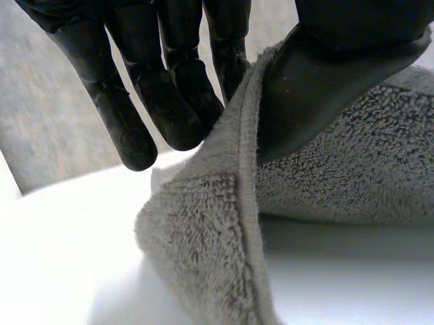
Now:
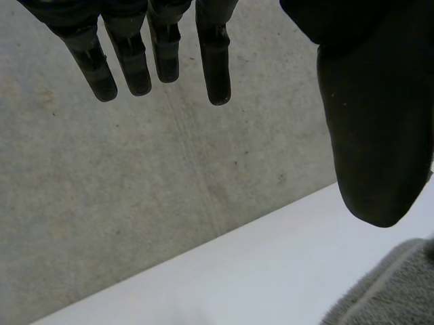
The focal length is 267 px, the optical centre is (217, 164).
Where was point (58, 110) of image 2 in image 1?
out of view
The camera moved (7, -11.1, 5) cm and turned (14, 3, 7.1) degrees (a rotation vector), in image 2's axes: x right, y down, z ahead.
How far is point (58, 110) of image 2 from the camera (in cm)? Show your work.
In image 1: out of view, so can't triangulate
Estimated depth ≈ 53.1 cm
